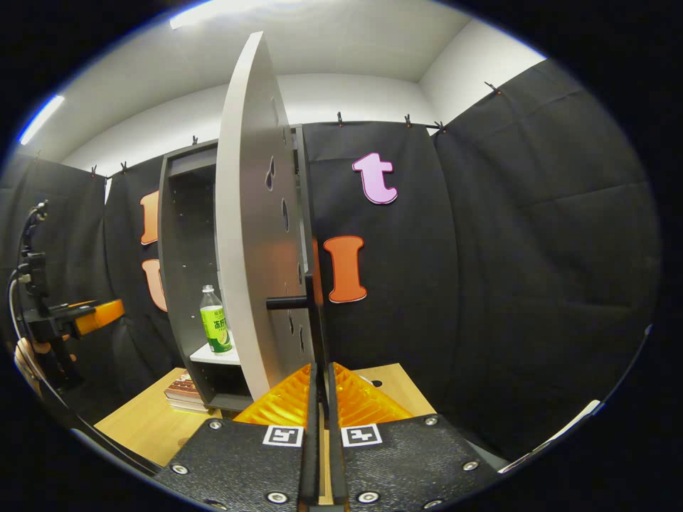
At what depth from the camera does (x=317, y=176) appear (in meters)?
0.901

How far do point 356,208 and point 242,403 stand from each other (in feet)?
3.005

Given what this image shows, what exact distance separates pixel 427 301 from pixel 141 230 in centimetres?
145.4

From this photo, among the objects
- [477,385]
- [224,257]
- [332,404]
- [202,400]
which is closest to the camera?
[332,404]

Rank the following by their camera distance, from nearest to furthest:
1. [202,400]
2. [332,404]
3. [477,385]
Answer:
[332,404], [202,400], [477,385]

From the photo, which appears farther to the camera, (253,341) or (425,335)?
(425,335)

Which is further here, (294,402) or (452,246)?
(452,246)

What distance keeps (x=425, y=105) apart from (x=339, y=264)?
66.34 inches

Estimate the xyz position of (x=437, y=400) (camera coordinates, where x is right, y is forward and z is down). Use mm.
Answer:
(545, 917, 869)

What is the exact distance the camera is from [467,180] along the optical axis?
0.858m

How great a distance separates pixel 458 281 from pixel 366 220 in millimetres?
535

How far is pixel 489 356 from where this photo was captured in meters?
0.724

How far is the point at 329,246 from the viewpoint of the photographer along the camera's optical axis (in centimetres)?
90.4

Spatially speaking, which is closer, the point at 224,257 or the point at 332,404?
the point at 332,404

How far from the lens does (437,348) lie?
924 mm

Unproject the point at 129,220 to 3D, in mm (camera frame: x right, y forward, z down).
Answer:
(-1143, 816, -236)

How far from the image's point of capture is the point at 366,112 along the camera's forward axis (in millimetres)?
1293

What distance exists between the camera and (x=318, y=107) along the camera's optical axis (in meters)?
1.258

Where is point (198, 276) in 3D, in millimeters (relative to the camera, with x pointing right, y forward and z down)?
(-421, 577, 67)

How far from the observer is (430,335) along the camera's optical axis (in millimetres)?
927

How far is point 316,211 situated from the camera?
2.964 feet

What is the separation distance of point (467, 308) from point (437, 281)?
213mm

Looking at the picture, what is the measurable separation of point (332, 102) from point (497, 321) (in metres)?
1.749
